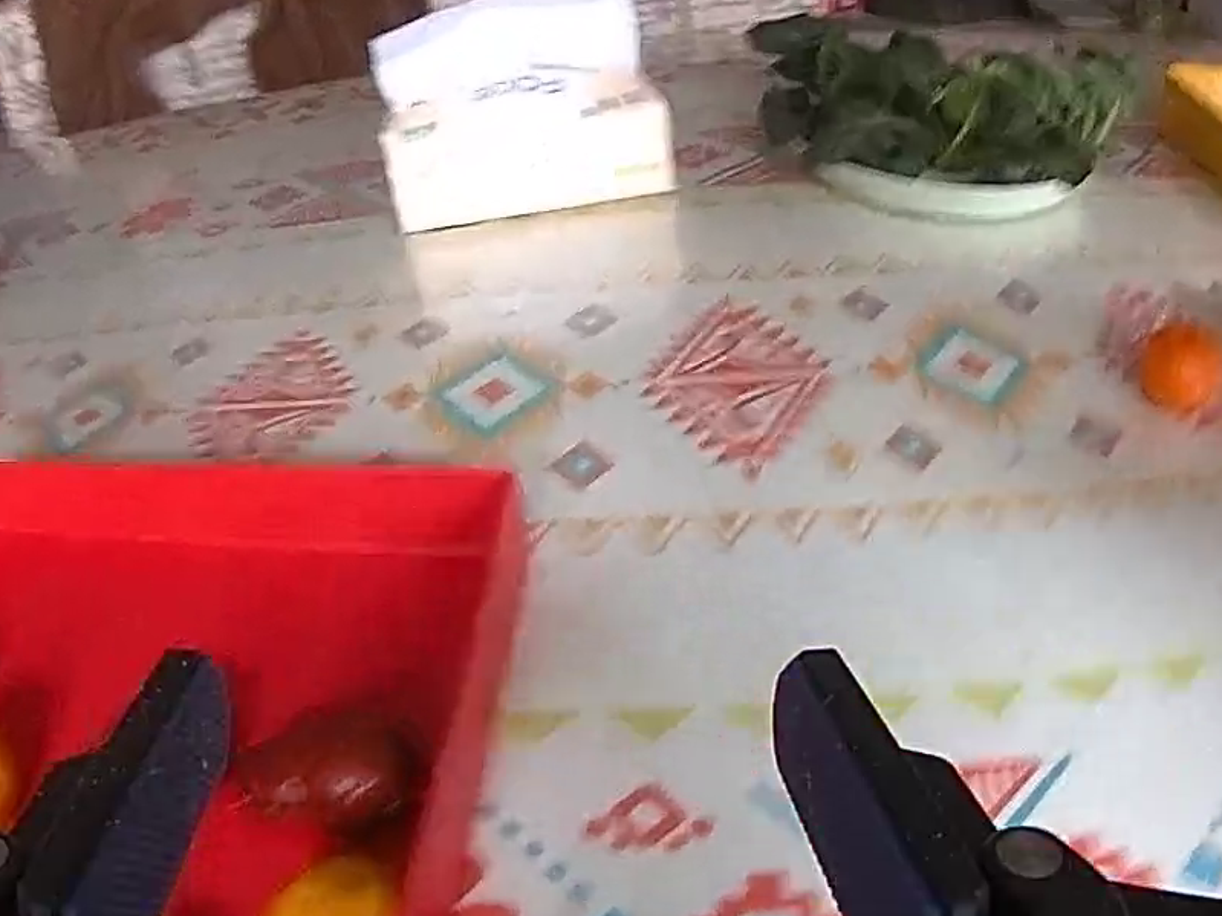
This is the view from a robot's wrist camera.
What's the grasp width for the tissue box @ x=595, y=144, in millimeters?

58 millimeters.

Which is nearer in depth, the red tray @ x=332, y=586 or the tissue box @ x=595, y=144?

The red tray.

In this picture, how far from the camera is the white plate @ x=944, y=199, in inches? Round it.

16 inches.

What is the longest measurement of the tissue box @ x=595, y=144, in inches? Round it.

6 inches.

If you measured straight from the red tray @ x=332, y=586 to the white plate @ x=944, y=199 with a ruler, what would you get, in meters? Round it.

0.32 meters.

